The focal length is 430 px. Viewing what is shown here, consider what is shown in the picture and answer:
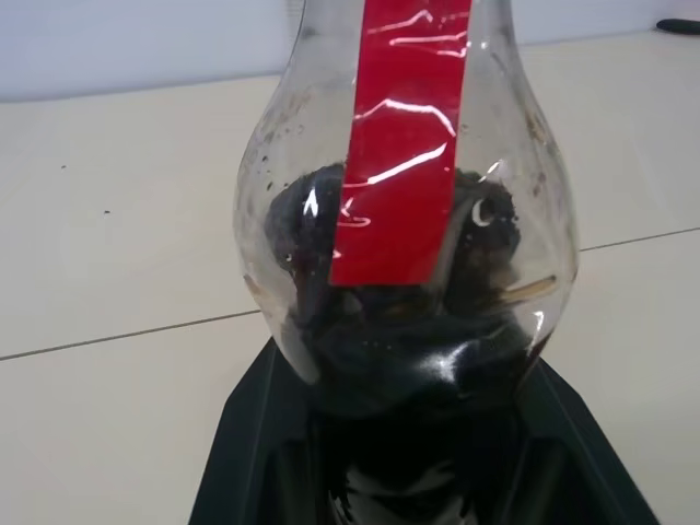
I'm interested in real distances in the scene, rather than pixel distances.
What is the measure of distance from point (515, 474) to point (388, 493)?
19 mm

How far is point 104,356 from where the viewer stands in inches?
7.77

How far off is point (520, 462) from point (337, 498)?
29 millimetres

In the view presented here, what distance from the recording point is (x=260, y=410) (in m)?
0.07

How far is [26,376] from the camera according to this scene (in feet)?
0.62

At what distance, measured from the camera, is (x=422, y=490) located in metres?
0.07

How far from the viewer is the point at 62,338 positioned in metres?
0.21

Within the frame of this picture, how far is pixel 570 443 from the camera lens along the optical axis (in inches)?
2.47

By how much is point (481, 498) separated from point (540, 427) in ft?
0.05

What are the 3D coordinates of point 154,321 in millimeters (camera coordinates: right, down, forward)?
(-96, 28, 212)

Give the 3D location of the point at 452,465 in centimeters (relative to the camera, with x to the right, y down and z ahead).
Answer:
(1.6, 3.1, 6.5)

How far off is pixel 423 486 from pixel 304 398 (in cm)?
2.3

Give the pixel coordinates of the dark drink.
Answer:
(383,329)

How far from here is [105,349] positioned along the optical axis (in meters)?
0.20

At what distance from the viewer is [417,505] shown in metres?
0.07
